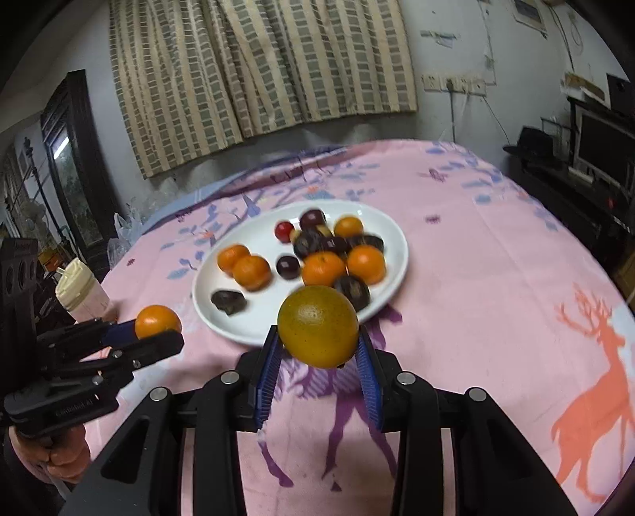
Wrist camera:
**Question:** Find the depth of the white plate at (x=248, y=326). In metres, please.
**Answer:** 0.239 metres

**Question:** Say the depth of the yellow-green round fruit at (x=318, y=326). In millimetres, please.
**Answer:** 99 millimetres

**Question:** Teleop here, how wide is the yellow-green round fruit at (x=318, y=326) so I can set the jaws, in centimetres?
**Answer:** 3.7 centimetres

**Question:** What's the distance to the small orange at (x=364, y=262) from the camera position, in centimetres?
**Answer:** 23.4 centimetres

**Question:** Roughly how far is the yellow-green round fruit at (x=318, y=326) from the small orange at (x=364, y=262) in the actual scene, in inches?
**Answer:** 5.8 inches

